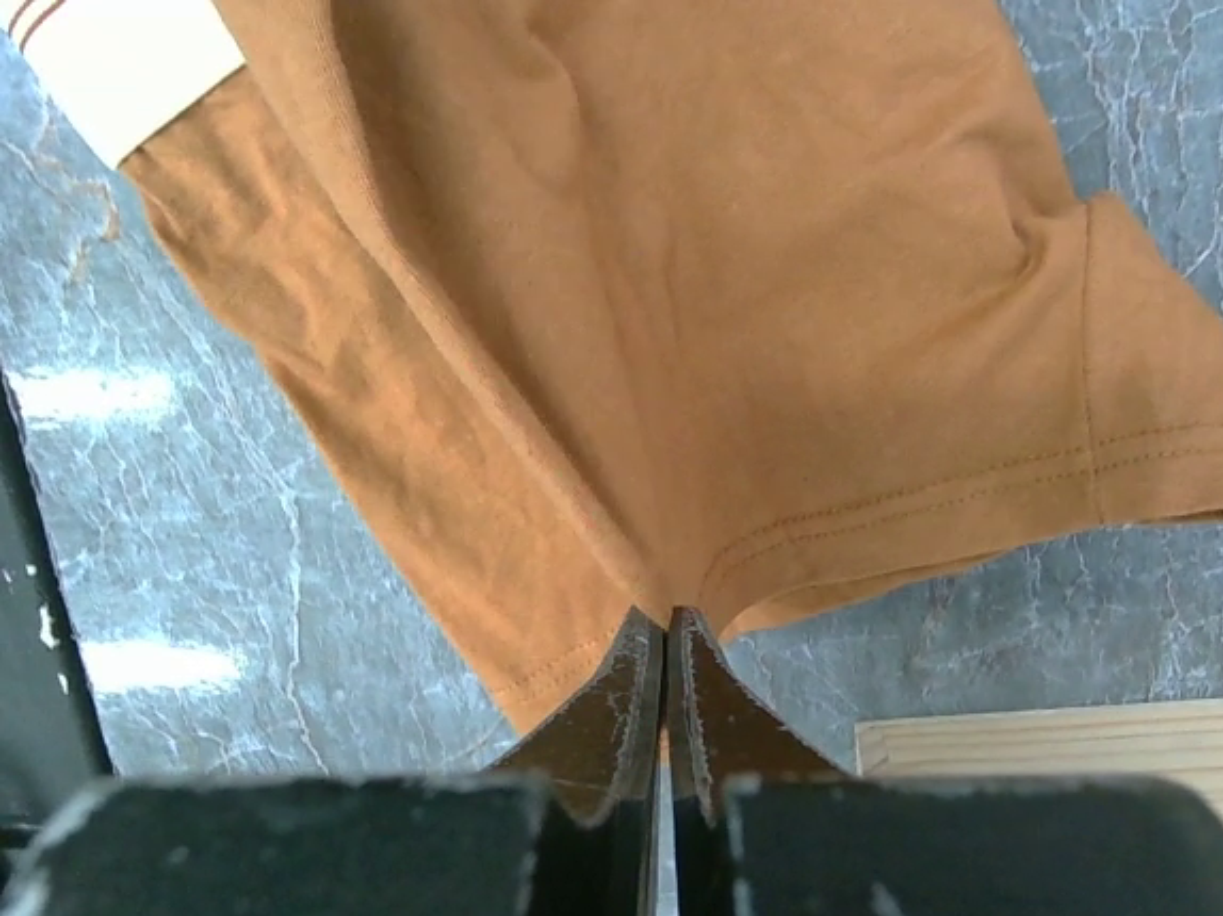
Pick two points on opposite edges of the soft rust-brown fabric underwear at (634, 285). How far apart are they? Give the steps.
True size: about 18.1 cm
Endpoints: (284, 390), (1060, 158)
Apparent size = sqrt((1060 - 284)^2 + (390 - 158)^2) = 810 px
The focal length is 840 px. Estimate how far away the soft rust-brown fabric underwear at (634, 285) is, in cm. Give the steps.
Distance = focal length * true size / apparent size = 840 * 18.1 / 810 = 18.8 cm
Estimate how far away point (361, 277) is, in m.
0.194
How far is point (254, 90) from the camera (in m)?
0.183
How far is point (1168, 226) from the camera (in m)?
0.177
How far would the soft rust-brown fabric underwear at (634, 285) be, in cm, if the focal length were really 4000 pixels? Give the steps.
Distance = focal length * true size / apparent size = 4000 * 18.1 / 810 = 89.4 cm
